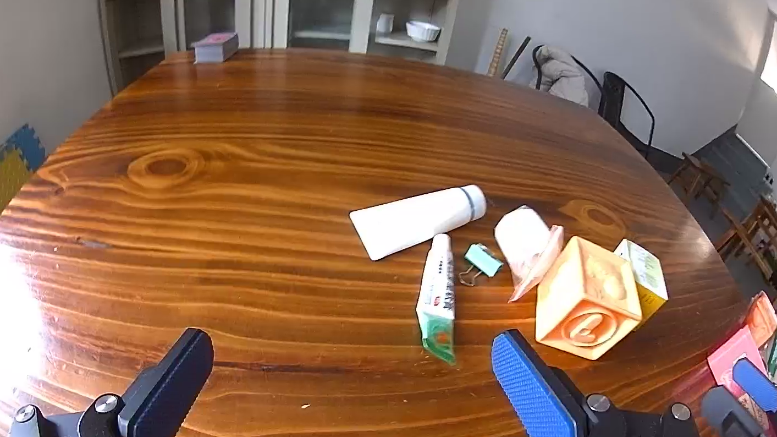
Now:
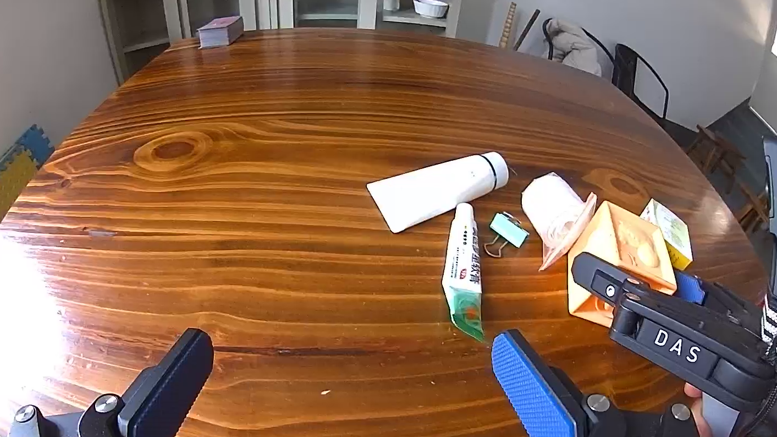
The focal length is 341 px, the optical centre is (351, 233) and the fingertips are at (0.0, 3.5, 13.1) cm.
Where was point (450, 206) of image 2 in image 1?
[428, 236]
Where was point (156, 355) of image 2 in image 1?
[147, 366]
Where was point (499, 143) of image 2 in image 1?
[479, 174]
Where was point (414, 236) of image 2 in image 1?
[392, 263]
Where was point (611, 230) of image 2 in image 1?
[579, 264]
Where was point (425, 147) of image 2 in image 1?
[408, 177]
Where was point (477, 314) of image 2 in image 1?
[449, 339]
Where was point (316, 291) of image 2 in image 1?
[298, 312]
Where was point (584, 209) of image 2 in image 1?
[550, 244]
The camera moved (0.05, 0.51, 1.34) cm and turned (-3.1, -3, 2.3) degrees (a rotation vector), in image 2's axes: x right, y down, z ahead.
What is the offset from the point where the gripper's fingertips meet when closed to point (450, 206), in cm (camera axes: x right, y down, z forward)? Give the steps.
Match in image 1: (428, 236)
Lens distortion: small
With the camera's turn undone = (428, 236) rotated by (3.1, 3, -2.3) degrees = (447, 214)
Parallax in y = 214 − 206 = 8 px, too small to triangulate
Depth ≈ 21.8 cm
Right of the camera ≈ 6.6 cm
Down from the camera ≈ -1.7 cm
Offset = (right, down, depth) − fingertips = (6.6, -1.7, 21.8) − (0.0, 3.5, 13.1) = (6.6, -5.2, 8.7) cm
Would the fingertips close on that exact spot? no
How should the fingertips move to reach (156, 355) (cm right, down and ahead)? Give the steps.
Match in image 1: (147, 366)
Lens distortion: too large to triangulate
Depth ≈ 14.8 cm
Right of the camera ≈ -10.1 cm
Down from the camera ≈ 6.4 cm
Offset = (right, down, depth) − fingertips = (-10.1, 6.4, 14.8) − (0.0, 3.5, 13.1) = (-10.1, 2.9, 1.7) cm
Would the fingertips close on that exact spot? no
